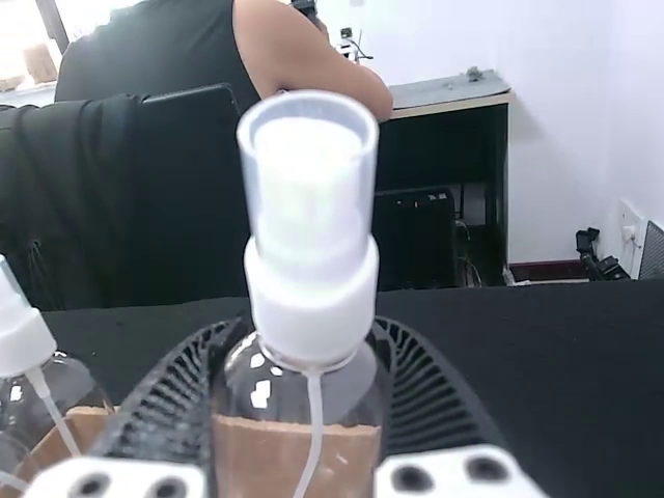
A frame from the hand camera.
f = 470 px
Operator: how far the surface at (30, 432) from the surface at (50, 384)
Report lengths in inches.
Robot: 0.8
Operator: Can you tell me which is farther away, the surface at (66, 141) or the surface at (30, 432)?
Robot: surface at (66, 141)
Operator: The surface at (50, 384) and the surface at (633, 408): which one is nearer to the camera?
Robot: surface at (50, 384)
Operator: please estimate depth for the surface at (38, 320)
Report lengths in inches.
Robot: 7.0
